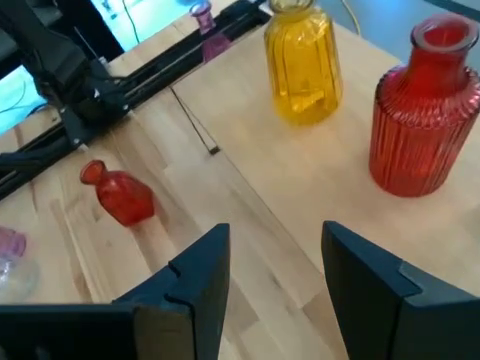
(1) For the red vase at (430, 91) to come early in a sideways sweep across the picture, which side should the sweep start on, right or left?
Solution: right
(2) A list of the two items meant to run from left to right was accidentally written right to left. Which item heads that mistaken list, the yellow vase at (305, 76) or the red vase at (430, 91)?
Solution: the red vase
